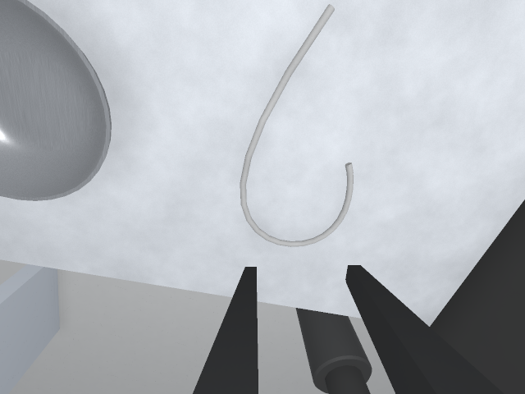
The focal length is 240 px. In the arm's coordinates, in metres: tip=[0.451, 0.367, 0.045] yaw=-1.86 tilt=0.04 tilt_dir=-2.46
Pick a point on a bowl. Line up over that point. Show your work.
Bowl: at (47, 108)
Spot straight below the gripper: (272, 181)
Offset right in the image ≈ -0.196 m
Offset up in the image ≈ 0.071 m
Image right, in the arm's axes = (cos(yaw), sin(yaw)) = (cos(-1.86), sin(-1.86)) = (-0.285, -0.958)
Image up, in the arm's axes = (-sin(yaw), cos(yaw)) = (0.958, -0.285)
Move = offset right × image right + offset up × image up = -0.196 × (-0.285, -0.958) + 0.071 × (0.958, -0.285) = (0.124, 0.168) m
New position = tip + move = (0.451, 0.367) + (0.124, 0.168) = (0.575, 0.535) m
Distance to move = √(0.124² + 0.168²) = 0.209 m
Lined up already (within 0.02 m)? 0.209 ≥ 0.02, so no
